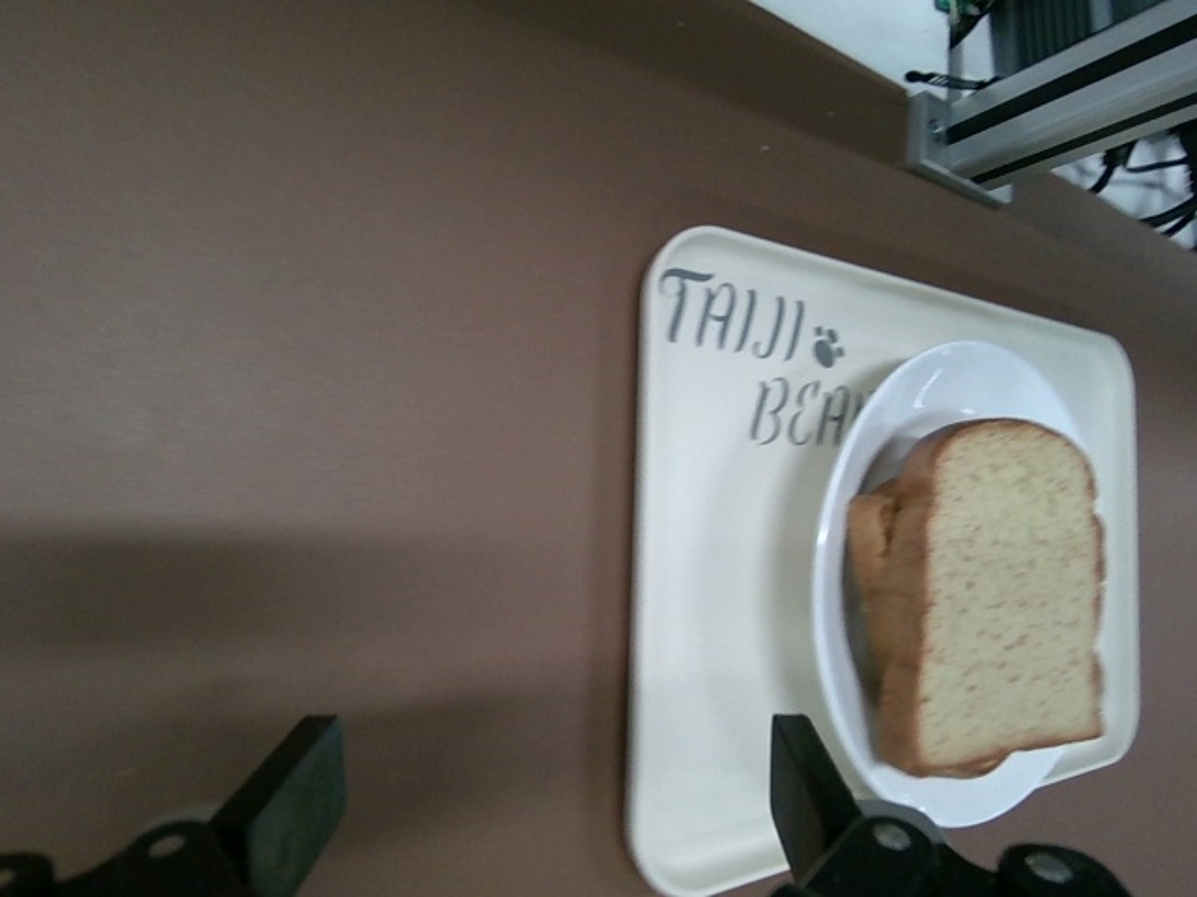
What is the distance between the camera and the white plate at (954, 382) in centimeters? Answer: 34.7 centimeters from the camera.
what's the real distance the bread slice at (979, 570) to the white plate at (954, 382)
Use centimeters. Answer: ~10.0 centimeters
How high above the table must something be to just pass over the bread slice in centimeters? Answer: It reaches 7.1 centimeters.
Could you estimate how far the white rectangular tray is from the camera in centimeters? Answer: Roughly 31.5 centimeters from the viewpoint.
